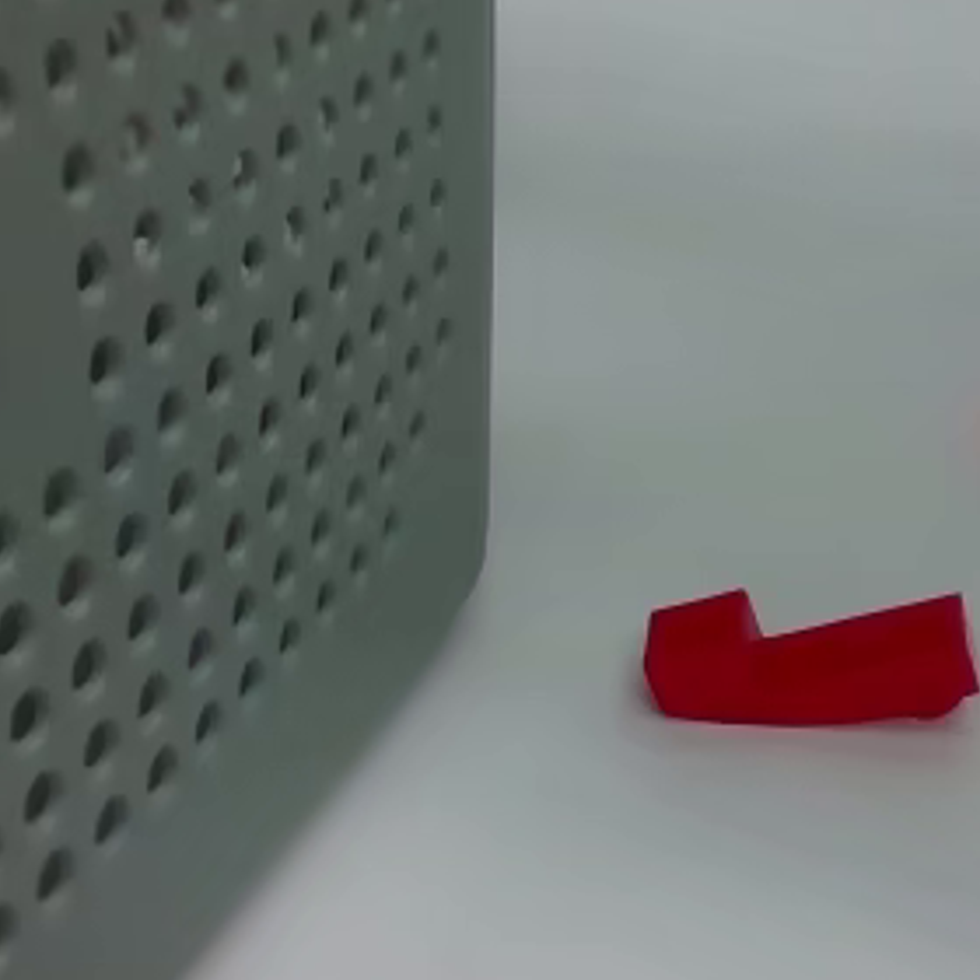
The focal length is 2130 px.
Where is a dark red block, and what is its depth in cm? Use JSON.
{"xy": [901, 663], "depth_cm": 31.4}
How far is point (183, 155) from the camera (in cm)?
22.5
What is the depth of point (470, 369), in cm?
31.1
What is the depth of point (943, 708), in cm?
31.7
